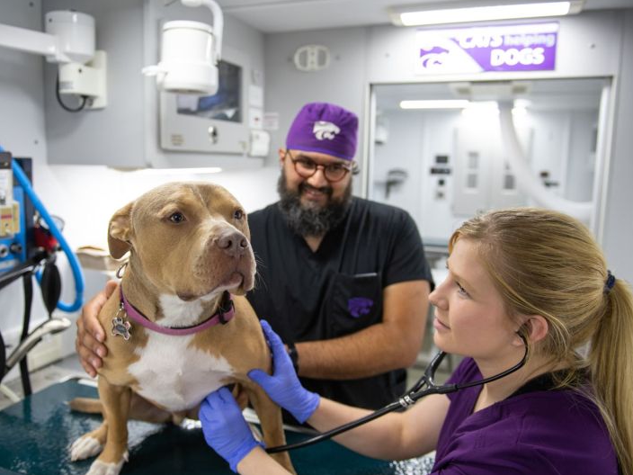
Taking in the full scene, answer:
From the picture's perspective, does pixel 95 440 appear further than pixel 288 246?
No

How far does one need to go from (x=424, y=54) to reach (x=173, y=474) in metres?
1.93

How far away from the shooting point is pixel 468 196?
248 inches

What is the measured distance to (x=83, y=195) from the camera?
82.0 inches

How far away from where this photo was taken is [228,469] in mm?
1213

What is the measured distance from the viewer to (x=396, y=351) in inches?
62.3

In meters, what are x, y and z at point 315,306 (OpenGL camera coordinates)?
(0.00, -0.21, -1.66)

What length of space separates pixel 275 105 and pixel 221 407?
73.4 inches

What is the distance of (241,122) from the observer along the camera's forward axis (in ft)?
8.09

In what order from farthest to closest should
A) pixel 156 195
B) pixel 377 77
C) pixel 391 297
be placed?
pixel 377 77, pixel 391 297, pixel 156 195

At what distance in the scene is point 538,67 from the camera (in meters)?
2.28

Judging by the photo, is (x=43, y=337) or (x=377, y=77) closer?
(x=43, y=337)

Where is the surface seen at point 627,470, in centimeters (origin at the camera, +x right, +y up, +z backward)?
(51, -38, -92)

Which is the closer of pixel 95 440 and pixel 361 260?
pixel 95 440

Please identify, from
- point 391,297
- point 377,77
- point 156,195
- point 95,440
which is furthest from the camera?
point 377,77

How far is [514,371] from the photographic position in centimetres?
92

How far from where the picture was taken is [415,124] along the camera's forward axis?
6682 millimetres

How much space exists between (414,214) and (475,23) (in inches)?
182

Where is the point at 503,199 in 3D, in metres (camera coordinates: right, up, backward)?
(2.02, 0.41, -6.02)

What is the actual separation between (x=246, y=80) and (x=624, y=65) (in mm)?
1553

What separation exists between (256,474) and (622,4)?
2120 mm

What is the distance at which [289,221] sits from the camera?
1.70 m

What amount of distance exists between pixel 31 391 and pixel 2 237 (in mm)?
587
